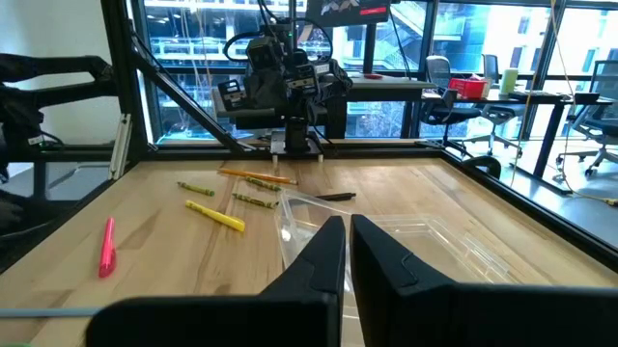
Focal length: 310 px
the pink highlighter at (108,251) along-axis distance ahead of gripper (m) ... 0.230
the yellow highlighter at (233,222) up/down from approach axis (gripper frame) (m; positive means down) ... 0.168
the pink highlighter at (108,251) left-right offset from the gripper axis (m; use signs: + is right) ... -0.265
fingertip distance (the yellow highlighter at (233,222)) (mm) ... 376
